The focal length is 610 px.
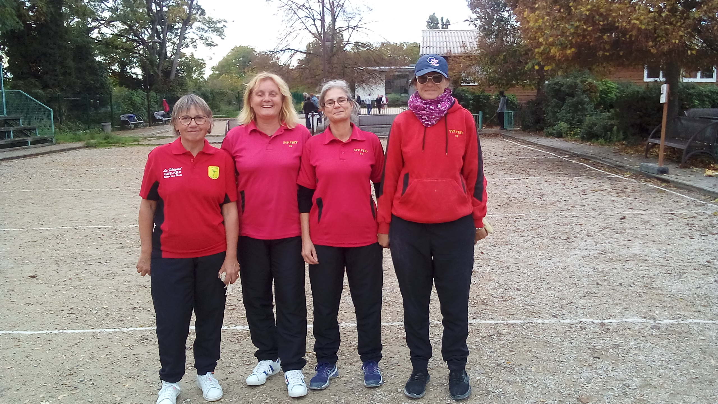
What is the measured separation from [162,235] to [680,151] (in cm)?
1343

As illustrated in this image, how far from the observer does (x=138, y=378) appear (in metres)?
3.61

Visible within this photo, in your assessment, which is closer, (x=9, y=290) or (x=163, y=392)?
(x=163, y=392)

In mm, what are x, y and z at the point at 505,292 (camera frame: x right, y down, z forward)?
(1223, 756, 5070)

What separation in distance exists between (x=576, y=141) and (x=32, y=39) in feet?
81.3

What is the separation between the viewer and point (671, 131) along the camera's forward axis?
518 inches

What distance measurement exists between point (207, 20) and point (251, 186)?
161 feet

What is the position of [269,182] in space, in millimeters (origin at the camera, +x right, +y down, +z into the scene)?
(-479, -103, 3256)

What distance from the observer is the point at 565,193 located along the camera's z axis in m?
9.84

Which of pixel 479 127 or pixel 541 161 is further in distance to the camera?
pixel 479 127

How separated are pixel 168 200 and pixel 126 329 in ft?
5.54

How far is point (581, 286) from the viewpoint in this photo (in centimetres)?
516

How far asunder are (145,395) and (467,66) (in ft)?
81.5

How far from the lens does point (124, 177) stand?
1270 cm

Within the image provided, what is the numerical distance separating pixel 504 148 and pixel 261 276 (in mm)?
15589

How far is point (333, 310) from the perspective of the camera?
345cm

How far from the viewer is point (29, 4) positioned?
1029 inches

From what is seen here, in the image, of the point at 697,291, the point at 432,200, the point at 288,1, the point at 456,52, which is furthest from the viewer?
the point at 456,52

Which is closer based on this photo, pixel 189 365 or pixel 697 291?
pixel 189 365

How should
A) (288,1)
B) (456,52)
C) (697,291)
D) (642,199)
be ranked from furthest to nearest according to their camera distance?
(456,52) > (288,1) > (642,199) > (697,291)

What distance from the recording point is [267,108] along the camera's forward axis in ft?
10.8

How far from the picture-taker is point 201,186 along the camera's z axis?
3146 millimetres

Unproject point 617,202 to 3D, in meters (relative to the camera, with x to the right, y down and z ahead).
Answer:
(3.76, 0.01, 8.88)
